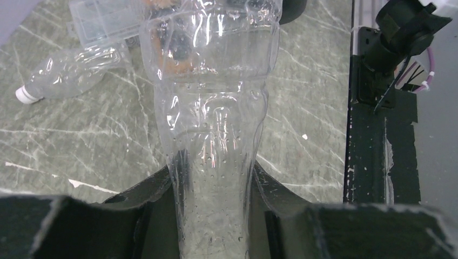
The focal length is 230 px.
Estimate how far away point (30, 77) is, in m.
0.444
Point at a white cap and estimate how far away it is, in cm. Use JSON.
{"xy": [26, 98], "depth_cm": 40.7}
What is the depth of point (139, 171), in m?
0.378
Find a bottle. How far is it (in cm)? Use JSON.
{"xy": [67, 74], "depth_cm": 45.0}
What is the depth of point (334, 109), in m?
0.436
